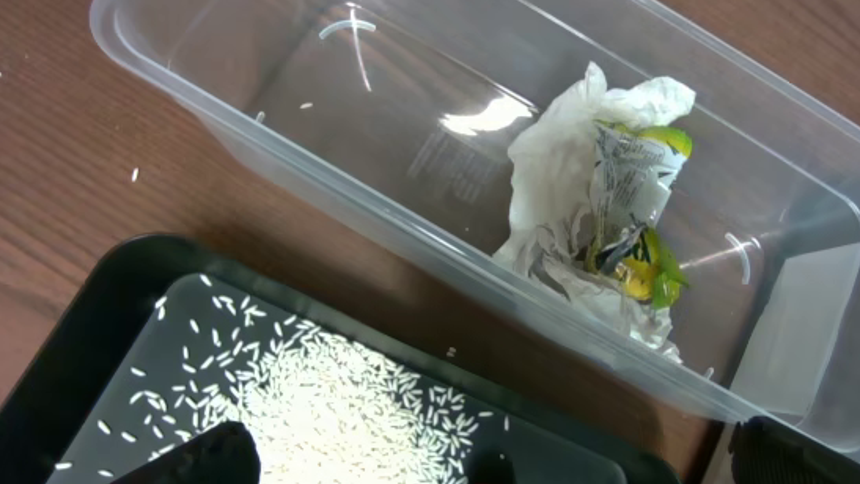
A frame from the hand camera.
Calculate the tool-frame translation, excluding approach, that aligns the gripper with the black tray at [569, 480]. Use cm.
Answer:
4.0 centimetres to the right, 13.7 centimetres down
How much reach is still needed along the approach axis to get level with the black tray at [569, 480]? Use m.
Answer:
0.112 metres
